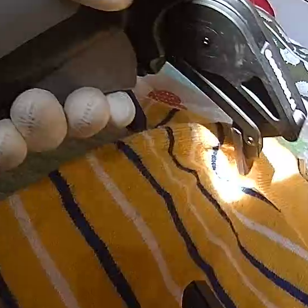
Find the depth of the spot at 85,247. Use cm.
The camera is separated from the spot at 85,247 by 13.1 cm.
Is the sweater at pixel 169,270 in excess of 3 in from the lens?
Yep
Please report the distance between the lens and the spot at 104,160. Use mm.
The camera is separated from the spot at 104,160 by 158 mm.
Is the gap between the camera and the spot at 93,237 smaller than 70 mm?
Nope
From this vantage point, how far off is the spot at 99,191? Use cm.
From the viewpoint of this photo, the spot at 99,191 is 14.6 cm away.
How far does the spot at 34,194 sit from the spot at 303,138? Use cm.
distance from the spot at 303,138 to the spot at 34,194 is roughly 38.0 cm
